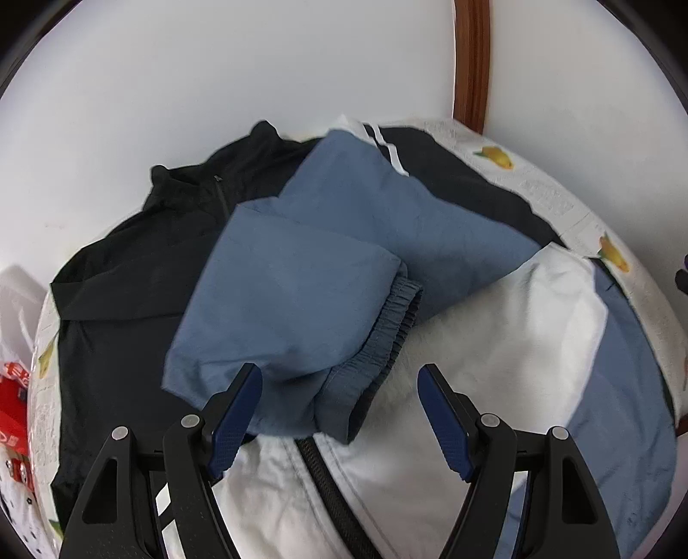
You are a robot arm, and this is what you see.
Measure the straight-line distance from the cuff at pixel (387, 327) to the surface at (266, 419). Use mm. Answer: Estimated: 81 millimetres.
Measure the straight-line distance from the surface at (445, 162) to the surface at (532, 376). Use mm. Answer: Estimated: 282 millimetres.
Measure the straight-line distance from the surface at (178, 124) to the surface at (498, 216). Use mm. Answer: Estimated: 440 millimetres.
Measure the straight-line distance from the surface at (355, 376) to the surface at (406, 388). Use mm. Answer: Estimated: 45 millimetres.
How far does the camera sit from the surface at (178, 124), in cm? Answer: Depth: 28.1 centimetres.
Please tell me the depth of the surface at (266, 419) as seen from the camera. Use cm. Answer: Estimated at 12.2 centimetres.
